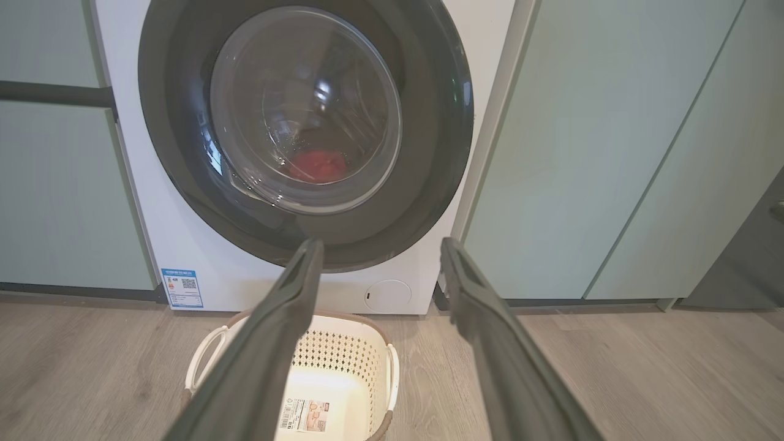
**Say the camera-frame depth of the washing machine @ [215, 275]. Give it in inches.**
Approx. 25.1 in.

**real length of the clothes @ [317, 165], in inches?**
Approx. 4.0 in.

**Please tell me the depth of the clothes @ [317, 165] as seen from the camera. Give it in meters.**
Approx. 0.559 m.

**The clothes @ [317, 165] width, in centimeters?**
Approx. 6.0 cm.

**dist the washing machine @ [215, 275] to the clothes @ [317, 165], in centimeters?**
Approx. 33.5 cm.

